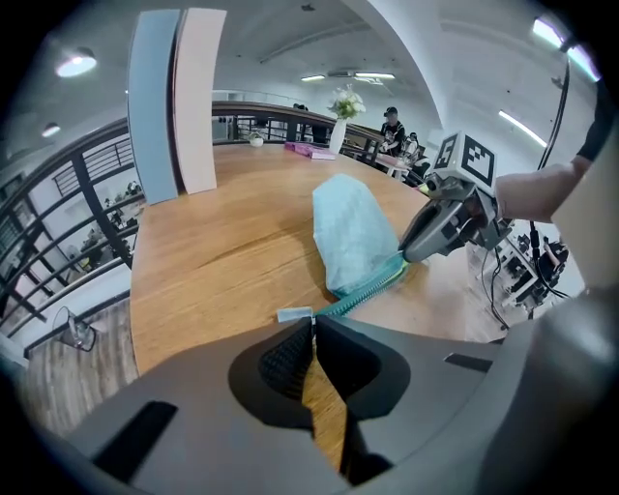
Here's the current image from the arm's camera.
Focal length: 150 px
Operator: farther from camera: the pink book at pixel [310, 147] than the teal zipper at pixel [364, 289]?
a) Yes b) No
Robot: a
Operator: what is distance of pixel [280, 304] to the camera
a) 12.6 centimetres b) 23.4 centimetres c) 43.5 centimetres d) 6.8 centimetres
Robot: a
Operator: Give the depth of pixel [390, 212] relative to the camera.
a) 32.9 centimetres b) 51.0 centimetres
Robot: a
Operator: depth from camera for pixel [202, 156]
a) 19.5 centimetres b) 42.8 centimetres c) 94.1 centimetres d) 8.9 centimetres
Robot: a
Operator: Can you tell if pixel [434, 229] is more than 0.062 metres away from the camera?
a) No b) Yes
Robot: b
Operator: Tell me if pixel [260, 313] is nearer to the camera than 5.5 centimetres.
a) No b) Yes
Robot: a
